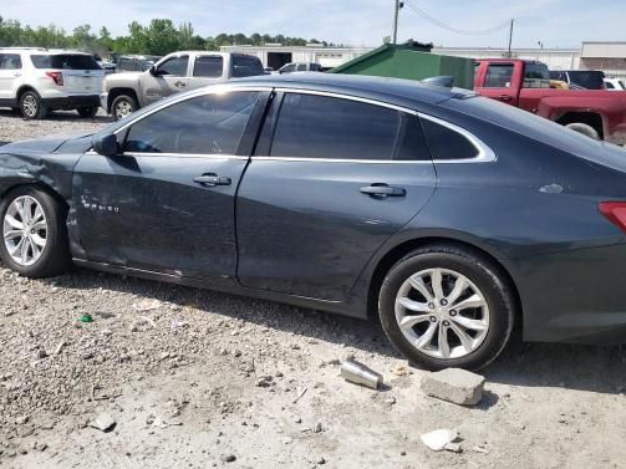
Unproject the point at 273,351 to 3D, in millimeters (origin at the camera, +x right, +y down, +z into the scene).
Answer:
(-247, 727, 4086)

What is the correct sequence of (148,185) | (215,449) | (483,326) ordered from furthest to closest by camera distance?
(148,185) > (483,326) > (215,449)

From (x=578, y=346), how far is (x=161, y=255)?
2.82 m

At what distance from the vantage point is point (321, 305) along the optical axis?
4.12 m

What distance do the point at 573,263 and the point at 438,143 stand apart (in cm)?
101

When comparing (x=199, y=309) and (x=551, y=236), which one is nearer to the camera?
(x=551, y=236)

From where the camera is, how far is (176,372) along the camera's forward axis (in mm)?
3796

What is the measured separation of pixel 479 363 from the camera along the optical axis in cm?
368

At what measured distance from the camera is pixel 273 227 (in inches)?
161

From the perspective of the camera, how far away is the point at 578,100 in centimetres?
1176

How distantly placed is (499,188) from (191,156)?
2049 millimetres

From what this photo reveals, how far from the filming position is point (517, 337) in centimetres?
376

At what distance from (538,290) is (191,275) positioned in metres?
2.24

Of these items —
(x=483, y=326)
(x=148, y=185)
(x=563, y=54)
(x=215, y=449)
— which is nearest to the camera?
(x=215, y=449)

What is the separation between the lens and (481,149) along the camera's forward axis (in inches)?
146

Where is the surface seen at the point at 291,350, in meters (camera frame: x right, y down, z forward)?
(-0.13, 0.73, 4.11)

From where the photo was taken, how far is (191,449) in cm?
307

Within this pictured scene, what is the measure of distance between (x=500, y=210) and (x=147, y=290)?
2.74m

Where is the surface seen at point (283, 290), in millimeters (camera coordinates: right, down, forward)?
(-190, 357, 4190)

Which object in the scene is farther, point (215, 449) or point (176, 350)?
point (176, 350)

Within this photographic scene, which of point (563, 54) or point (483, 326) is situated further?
point (563, 54)

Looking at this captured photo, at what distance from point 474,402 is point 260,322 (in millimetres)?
1622

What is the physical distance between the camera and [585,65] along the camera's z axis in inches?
2187
